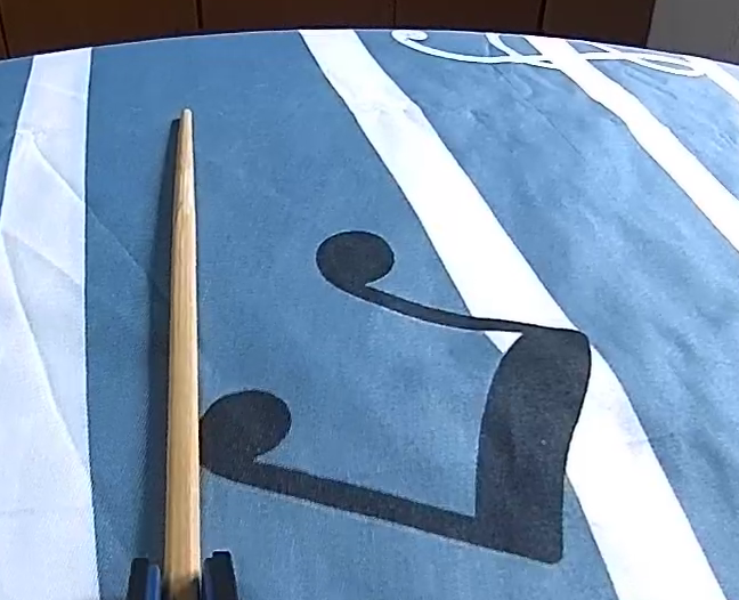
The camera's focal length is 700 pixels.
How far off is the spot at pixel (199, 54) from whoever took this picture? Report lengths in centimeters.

About 31.4 cm from the camera.

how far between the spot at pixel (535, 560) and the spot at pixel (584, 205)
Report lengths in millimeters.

My estimate is 149 mm.

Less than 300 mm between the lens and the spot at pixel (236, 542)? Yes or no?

Yes

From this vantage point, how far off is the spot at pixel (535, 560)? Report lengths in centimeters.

The depth is 13.8 cm.

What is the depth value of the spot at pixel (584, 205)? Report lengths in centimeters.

Somewhere near 25.0 cm.

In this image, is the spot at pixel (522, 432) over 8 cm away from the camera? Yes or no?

Yes

